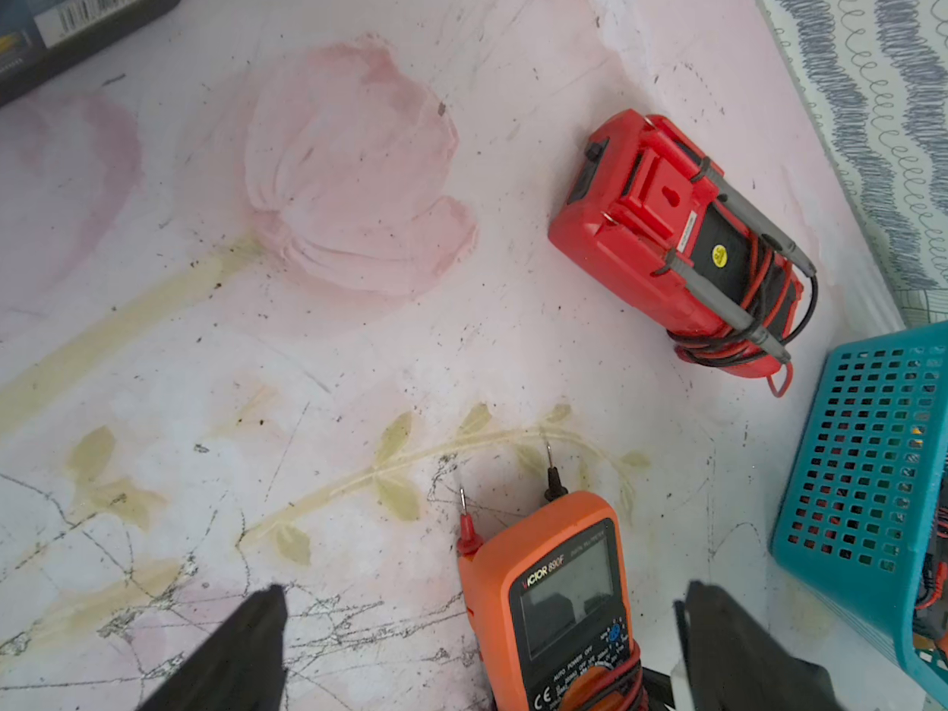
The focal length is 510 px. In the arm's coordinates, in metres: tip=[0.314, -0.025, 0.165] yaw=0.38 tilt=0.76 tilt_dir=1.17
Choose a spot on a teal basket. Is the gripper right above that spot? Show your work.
Teal basket: pixel (919, 409)
Where the gripper would land: (293, 468)
Gap right in the image: about 0.425 m
Gap up in the image: about 0.005 m
Image right, in the arm's axes = (cos(yaw), sin(yaw)) = (cos(0.38), sin(0.38)) = (0.929, 0.371)
Image up, in the arm's axes = (-sin(yaw), cos(yaw)) = (-0.371, 0.929)
Move = gap right * image right + gap up * image up = 0.425 * (0.929, 0.371) + 0.005 * (-0.371, 0.929) = (0.393, 0.162) m
Goal = tip + move = (0.314, -0.025) + (0.393, 0.162) = (0.707, 0.137) m
Length of the move = sqrt(0.393^2 + 0.162^2) = 0.425 m
Lined up (within 0.02 m)? 0.425 >= 0.02, so no
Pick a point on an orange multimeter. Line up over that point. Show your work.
Orange multimeter: pixel (545, 583)
Where the gripper would land: (293, 468)
Gap right in the image: about 0.098 m
Gap up in the image: about -0.052 m
Image right, in the arm's axes = (cos(yaw), sin(yaw)) = (cos(0.38), sin(0.38)) = (0.929, 0.371)
Image up, in the arm's axes = (-sin(yaw), cos(yaw)) = (-0.371, 0.929)
Move = gap right * image right + gap up * image up = 0.098 * (0.929, 0.371) + (-0.052) * (-0.371, 0.929) = (0.110, -0.012) m
Goal = tip + move = (0.314, -0.025) + (0.110, -0.012) = (0.424, -0.037) m
Length of the move = sqrt(0.110^2 + (-0.012)^2) = 0.111 m
Lined up before moving (within 0.02 m)? 0.111 >= 0.02, so no
